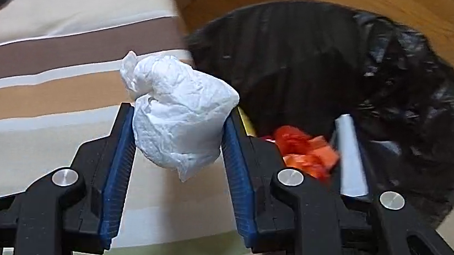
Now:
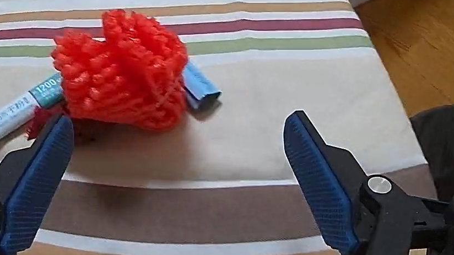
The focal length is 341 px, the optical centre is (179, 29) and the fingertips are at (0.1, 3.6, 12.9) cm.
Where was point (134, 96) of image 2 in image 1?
out of view
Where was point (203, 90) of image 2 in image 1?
out of view
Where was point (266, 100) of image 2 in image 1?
out of view
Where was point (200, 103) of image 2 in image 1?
out of view
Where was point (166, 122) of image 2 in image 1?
out of view
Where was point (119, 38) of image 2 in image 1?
out of view
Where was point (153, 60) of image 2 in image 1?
out of view
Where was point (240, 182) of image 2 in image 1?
[12, 41]
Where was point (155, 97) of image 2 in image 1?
out of view
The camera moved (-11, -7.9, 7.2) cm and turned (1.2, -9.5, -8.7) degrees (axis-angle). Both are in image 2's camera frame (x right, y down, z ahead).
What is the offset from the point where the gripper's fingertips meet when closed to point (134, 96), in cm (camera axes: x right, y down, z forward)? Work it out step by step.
Match in image 1: out of view, so can't triangulate
Estimated depth: about 15.1 cm
Right of the camera = (x - centre x) * depth / focal length = (134 - 179) * 15.1 / 341 = -2.0 cm
Down from the camera = (y - centre y) * depth / focal length = (96 - 29) * 15.1 / 341 = 3.0 cm
Offset = (right, down, depth) - fingertips = (-2.0, 3.0, 15.1) - (0.1, 3.6, 12.9) = (-2.1, -0.6, 2.2) cm
Would the fingertips close on that exact spot? no
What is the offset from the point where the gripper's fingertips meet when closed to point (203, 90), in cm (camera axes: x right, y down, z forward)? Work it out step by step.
Match in image 1: out of view, so can't triangulate
Estimated depth: about 18.8 cm
Right of the camera = (x - centre x) * depth / focal length = (203 - 179) * 18.8 / 341 = 1.3 cm
Down from the camera = (y - centre y) * depth / focal length = (90 - 29) * 18.8 / 341 = 3.4 cm
Offset = (right, down, depth) - fingertips = (1.3, 3.4, 18.8) - (0.1, 3.6, 12.9) = (1.2, -0.2, 5.9) cm
Would the fingertips close on that exact spot? no
